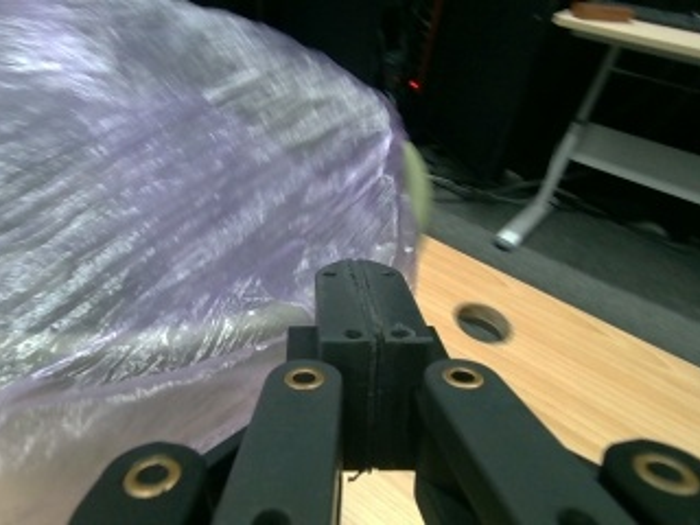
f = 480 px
So how far away from us is point (440, 165) in this picture, in cm? A rough figure will do. Don't use digits.
Two hundred thirteen centimetres.

If I'm looking through this camera, how far away is point (631, 40), in cm? A rough figure will do. Don't use digits.
One hundred twenty-three centimetres.

What's the camera depth reading for point (397, 86), in cm? A rough figure will do. Don't use digits.
Two hundred centimetres.

How far from point (497, 22) is point (473, 101), in cm? A rough figure will do. Don't use digits.
Twenty-eight centimetres.

